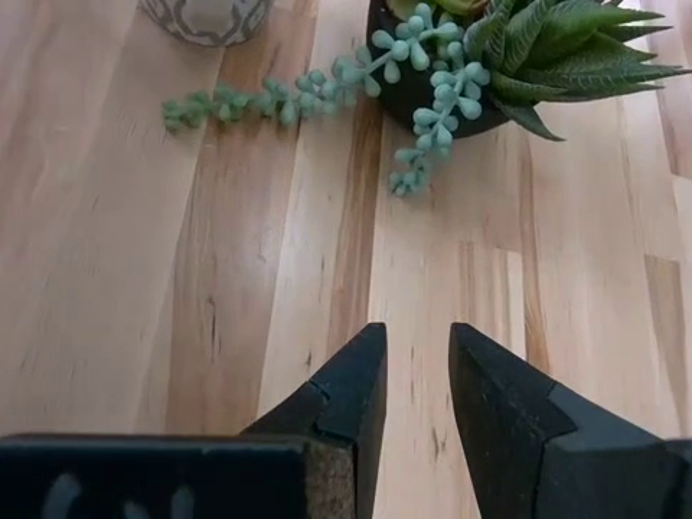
How far is the dark pot located at column 404, row 95 from the end of the gripper fingers? Report lengths in cm. Return JSON.
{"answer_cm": 15}

How far to go forward till I'm level with the plant located at column 558, row 58? Report lengths in cm. Return JSON.
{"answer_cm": 11}

what sideways move puts the gripper in line with the plant located at column 558, row 58? Report lengths in cm. Return JSON. Use signs: + is right.
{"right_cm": 6}

In the hand cam, gripper up or down to aim squarely at the plant located at column 558, row 58? Return JSON.
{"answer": "up"}

Would a 9 cm advance of the TCP along its approach vector fall short of the patterned mug located at column 209, row 29? Return JSON.
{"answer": true}

sideways + vertical offset from gripper axis to the patterned mug located at column 209, row 29
Report lengths in cm. Return JSON. Positive means right and down.
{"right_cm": -9, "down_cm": -9}

